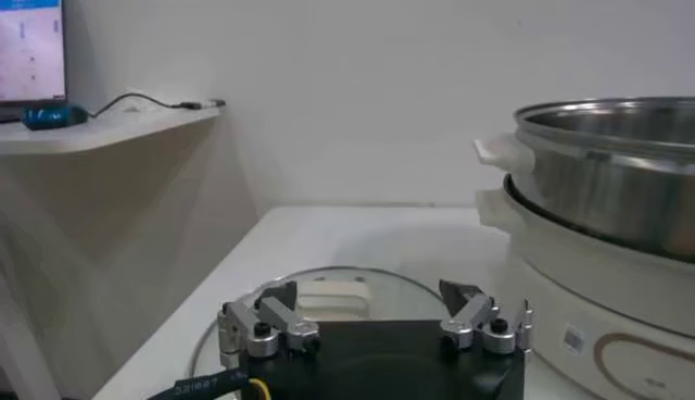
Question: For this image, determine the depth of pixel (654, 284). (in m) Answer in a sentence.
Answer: Pixel (654, 284) is at a depth of 0.241 m.

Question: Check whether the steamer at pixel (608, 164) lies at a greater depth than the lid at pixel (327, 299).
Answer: no

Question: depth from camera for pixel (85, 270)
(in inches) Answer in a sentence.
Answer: The depth of pixel (85, 270) is 36.2 in.

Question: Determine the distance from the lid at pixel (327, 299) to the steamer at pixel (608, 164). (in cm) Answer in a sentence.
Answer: The actual distance between the lid at pixel (327, 299) and the steamer at pixel (608, 164) is close to 25.9 cm.

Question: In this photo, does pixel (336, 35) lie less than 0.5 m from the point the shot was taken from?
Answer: no

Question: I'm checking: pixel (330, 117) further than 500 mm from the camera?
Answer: yes

